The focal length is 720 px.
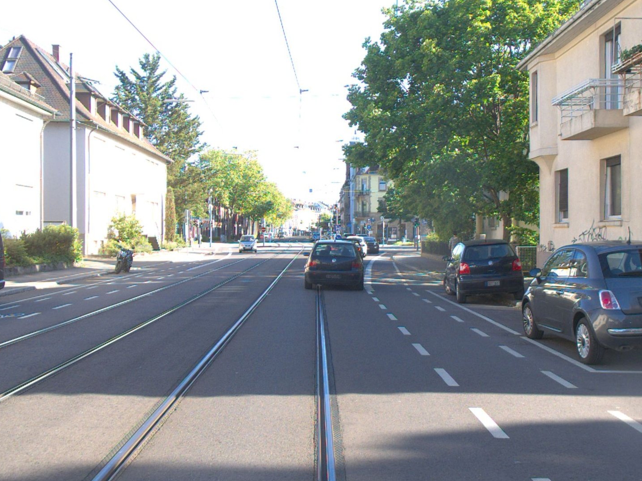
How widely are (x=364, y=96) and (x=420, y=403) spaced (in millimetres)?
23249

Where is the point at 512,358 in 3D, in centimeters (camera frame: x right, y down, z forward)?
(247, 145, 926)

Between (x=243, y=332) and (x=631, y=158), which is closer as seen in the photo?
(x=243, y=332)

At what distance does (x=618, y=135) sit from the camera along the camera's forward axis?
56.5 feet

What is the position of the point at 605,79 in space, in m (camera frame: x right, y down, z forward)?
(7.29, -3.93, 18.26)

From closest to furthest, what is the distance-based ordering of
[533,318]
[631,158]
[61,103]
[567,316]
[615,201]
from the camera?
[567,316], [533,318], [631,158], [615,201], [61,103]

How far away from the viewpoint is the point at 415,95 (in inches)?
1242

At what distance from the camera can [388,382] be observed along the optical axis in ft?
25.4

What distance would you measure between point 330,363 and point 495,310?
792 centimetres

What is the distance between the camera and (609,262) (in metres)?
9.12

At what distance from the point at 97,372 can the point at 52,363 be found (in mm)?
930

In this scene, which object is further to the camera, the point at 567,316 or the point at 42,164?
the point at 42,164

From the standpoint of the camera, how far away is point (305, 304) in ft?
53.1

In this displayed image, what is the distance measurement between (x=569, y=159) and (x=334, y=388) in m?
15.6

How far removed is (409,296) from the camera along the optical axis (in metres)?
18.7

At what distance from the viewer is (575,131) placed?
17790 millimetres

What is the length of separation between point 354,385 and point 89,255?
3703 cm

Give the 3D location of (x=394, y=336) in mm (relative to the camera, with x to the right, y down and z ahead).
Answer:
(1150, 1421, 11205)

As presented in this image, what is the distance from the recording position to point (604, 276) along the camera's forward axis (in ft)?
29.8

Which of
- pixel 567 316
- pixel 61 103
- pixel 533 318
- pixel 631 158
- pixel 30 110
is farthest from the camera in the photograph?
pixel 61 103

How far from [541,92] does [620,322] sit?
14.8 metres

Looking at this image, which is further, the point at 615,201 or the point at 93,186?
the point at 93,186

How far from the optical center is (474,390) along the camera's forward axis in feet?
23.9
